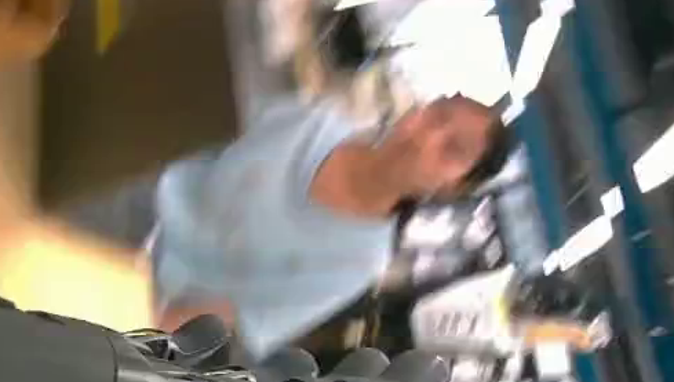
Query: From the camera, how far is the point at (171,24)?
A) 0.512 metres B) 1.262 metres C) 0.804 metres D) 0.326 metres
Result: A) 0.512 metres
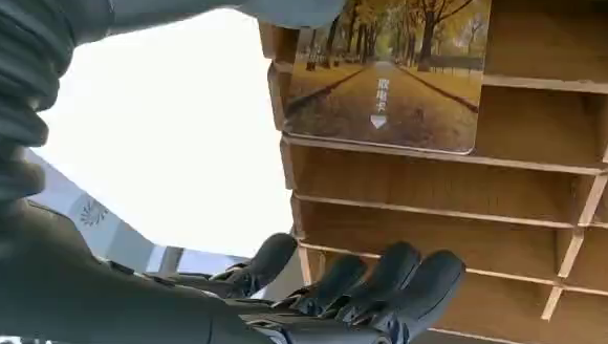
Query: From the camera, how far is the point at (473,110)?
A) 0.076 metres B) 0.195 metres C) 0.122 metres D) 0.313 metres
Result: C) 0.122 metres
